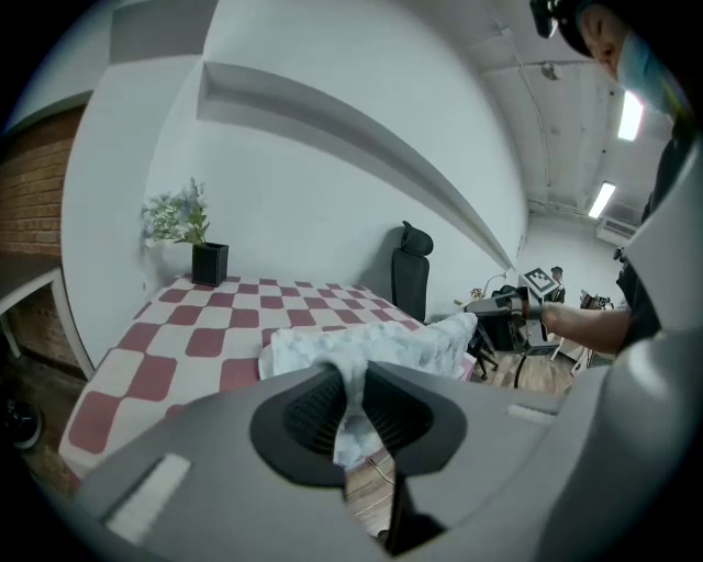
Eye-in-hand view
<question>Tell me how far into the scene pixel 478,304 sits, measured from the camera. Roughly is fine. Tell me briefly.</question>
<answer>0.27 m.</answer>
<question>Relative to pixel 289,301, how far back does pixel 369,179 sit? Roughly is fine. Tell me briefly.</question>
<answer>Looks like 0.26 m.</answer>
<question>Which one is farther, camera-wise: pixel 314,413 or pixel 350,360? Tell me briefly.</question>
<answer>pixel 350,360</answer>
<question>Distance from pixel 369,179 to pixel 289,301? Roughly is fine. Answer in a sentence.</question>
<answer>I get 0.69 m.</answer>
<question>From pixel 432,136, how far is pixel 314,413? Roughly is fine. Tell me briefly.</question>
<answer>Just about 1.11 m.</answer>
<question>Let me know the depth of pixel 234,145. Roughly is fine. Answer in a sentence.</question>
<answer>It's about 0.43 m away.</answer>
